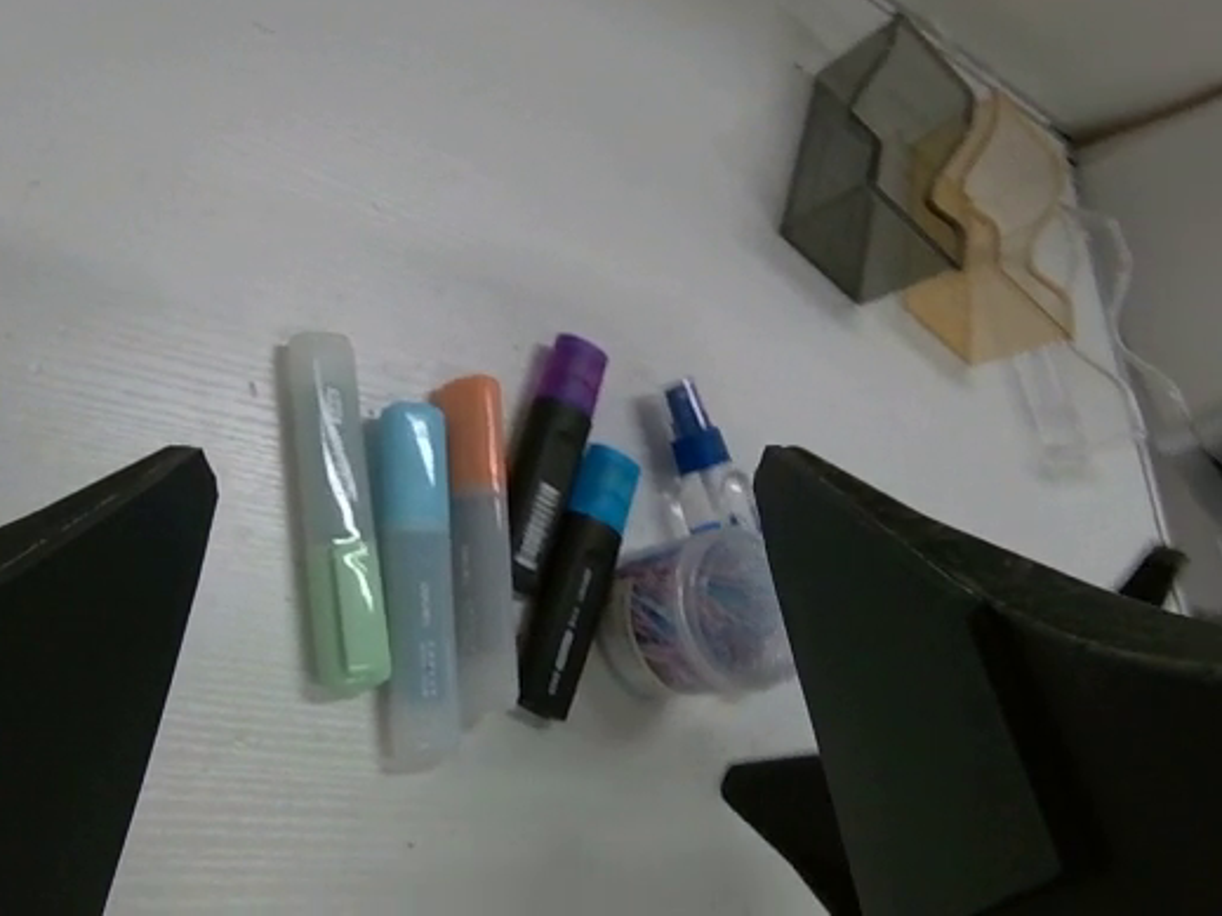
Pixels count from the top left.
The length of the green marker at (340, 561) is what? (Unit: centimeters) 12.0 cm
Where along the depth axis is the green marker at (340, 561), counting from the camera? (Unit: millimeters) 294 mm
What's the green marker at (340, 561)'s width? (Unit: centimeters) 2.2 cm
